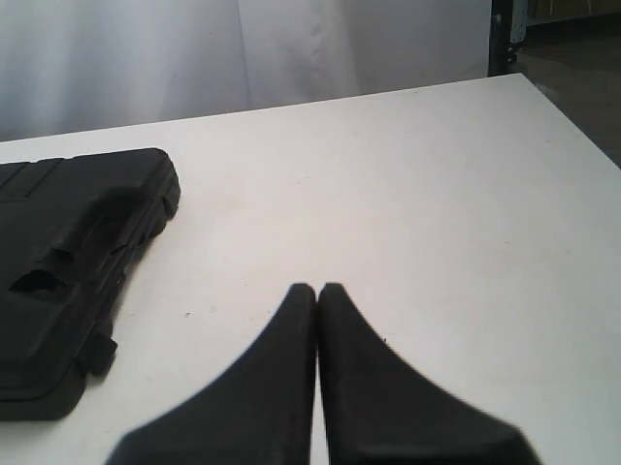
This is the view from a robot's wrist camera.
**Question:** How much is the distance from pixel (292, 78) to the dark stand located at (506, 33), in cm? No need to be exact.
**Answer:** Close to 38 cm.

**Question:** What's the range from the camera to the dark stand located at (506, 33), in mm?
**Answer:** About 828 mm.

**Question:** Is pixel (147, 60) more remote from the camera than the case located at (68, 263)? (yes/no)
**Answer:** Yes.

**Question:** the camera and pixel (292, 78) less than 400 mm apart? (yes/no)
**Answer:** No.

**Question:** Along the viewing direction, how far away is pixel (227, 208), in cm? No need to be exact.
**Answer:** Its depth is about 48 cm.

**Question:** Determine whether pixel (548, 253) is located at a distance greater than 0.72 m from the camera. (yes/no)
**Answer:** No.

